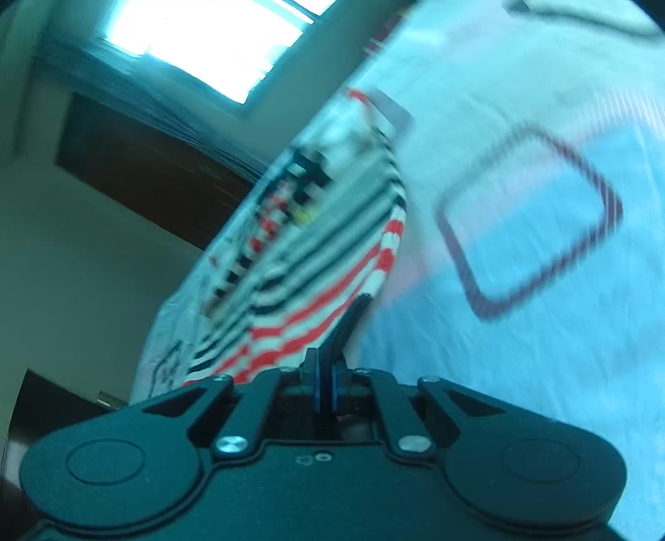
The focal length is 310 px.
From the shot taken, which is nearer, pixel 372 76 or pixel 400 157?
pixel 400 157

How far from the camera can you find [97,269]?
6.122 ft

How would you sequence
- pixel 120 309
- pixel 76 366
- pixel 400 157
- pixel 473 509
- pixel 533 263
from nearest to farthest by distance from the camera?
pixel 473 509 < pixel 533 263 < pixel 400 157 < pixel 76 366 < pixel 120 309

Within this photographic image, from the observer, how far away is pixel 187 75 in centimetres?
163.1

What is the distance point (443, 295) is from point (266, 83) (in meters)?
2.119

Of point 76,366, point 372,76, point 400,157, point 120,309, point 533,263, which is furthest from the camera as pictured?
point 120,309

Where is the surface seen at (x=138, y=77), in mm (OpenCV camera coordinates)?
(-1297, -1426, 1466)

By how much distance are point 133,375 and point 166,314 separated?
1.121 meters

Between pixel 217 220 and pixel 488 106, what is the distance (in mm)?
2504

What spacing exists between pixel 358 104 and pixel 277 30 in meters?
1.883

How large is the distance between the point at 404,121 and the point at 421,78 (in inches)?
3.45

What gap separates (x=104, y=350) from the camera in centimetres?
165.5

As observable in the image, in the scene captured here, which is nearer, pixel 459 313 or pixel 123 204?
pixel 459 313

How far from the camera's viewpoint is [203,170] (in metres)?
2.129

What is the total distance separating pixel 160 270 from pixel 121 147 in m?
1.070

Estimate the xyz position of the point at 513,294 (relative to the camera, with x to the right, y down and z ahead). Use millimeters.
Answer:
(96, 4, 141)

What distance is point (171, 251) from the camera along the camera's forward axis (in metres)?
2.422

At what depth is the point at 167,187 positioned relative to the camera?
7.179 ft

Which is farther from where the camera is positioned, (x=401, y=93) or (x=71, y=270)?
(x=71, y=270)

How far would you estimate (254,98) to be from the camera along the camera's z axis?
1.798 meters

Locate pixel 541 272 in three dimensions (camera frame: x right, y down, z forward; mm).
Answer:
(109, -7, 132)

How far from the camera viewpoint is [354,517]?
41 mm

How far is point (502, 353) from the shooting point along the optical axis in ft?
0.437
